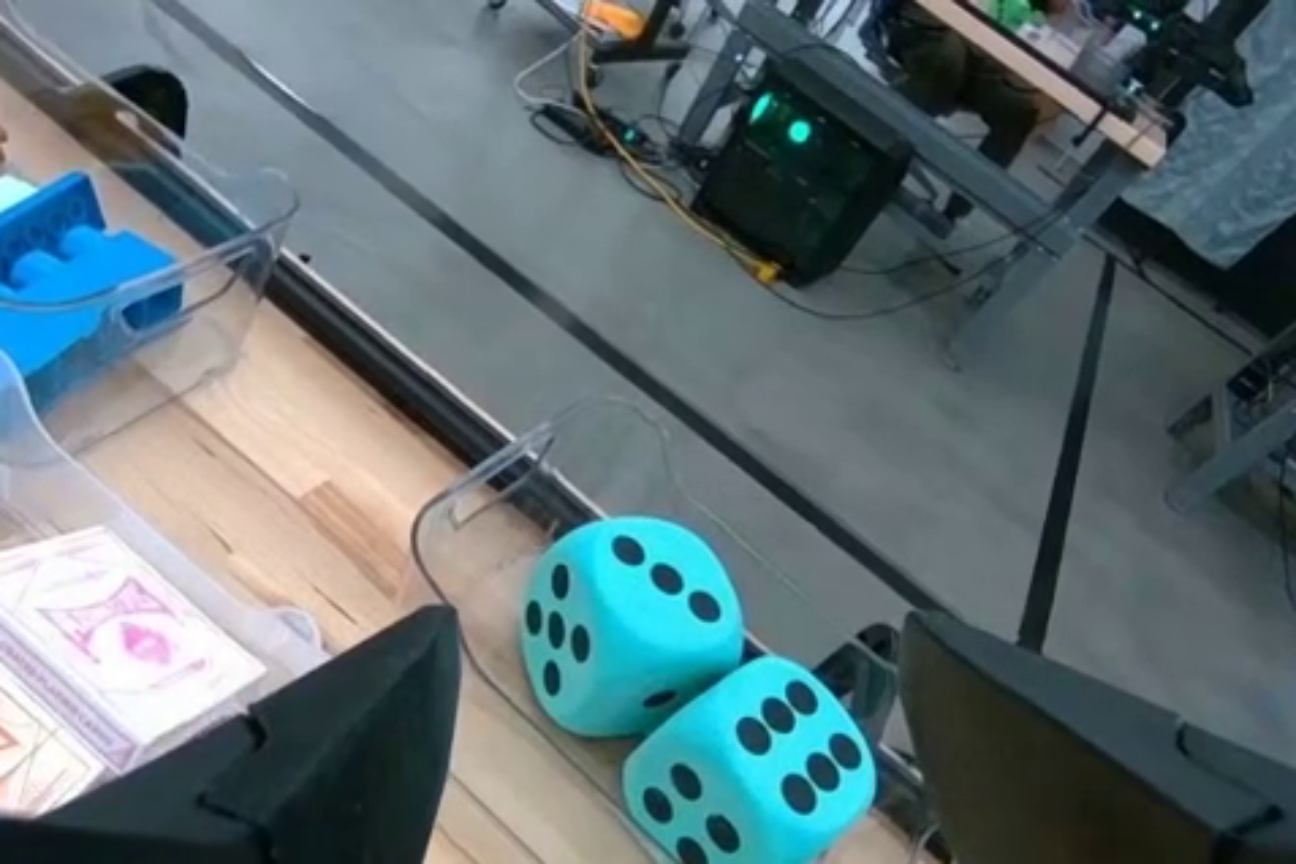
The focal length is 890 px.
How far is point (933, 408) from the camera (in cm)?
275.1
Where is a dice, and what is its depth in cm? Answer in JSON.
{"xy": [634, 626], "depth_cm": 38.3}
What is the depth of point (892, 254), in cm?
329.4
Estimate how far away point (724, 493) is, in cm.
203.3
